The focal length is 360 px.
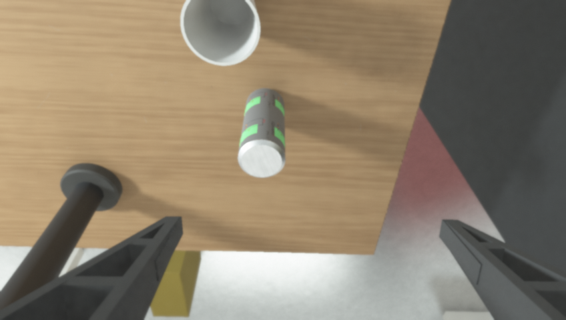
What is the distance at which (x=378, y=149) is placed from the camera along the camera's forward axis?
55.8 centimetres

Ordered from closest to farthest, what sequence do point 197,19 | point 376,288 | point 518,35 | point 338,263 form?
point 197,19, point 518,35, point 338,263, point 376,288

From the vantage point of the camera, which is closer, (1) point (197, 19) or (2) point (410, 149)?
(1) point (197, 19)

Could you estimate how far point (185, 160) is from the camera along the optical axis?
0.568 meters

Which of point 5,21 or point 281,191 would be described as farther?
point 281,191

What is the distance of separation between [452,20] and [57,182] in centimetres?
104.8

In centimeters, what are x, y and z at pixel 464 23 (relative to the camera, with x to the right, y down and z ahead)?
(48.1, -36.2, 96.0)

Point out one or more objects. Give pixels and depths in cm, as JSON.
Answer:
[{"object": "cup", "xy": [221, 29], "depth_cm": 42.5}, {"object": "can", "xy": [263, 134], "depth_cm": 39.9}]

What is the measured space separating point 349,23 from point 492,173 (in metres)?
0.576

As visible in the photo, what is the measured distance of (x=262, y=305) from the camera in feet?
8.036

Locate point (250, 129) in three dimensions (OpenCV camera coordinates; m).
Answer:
(-0.037, -0.034, 0.412)

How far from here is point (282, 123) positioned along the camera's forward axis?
44.4 cm

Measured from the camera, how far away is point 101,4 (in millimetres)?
429

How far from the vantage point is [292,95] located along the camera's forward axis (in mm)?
502

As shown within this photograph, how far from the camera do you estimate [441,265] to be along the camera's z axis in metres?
2.198

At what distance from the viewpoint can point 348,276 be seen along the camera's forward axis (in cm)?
226.0

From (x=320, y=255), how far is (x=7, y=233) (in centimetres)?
169.5

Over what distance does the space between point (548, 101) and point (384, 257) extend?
1641 millimetres
